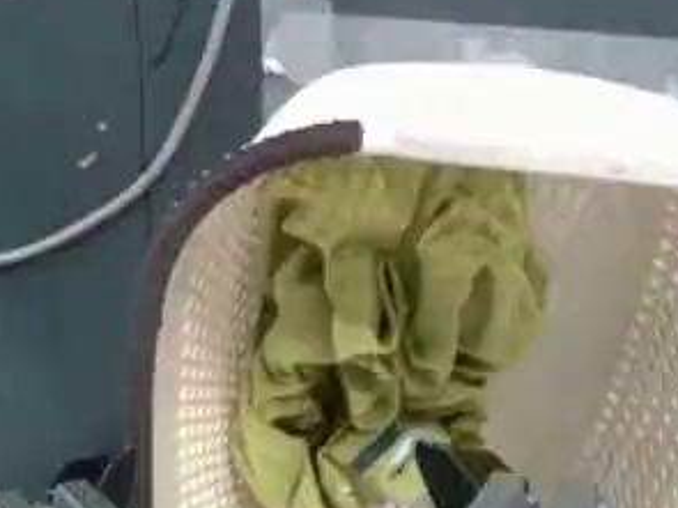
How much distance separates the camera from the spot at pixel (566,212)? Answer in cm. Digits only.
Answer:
49.7
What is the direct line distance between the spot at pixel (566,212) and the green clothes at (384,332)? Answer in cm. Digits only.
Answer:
15.4
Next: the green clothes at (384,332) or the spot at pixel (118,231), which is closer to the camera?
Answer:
green clothes at (384,332)
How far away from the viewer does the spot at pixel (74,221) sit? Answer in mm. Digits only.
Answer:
522
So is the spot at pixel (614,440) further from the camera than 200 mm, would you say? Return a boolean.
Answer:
true
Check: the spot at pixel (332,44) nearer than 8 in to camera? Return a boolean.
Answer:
false
